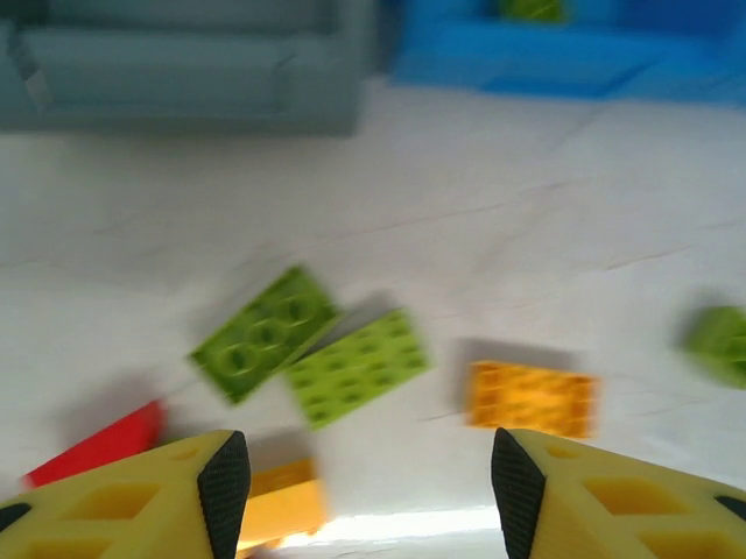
Suppose the picture is shown in a mirror. Does the lime green brick at (716, 342) then appear on the left?
=> Yes.
To push the blue bin at (646, 49) off the farther of the photo's left and right edges, which side of it do I poke, left or right?
=> Right.
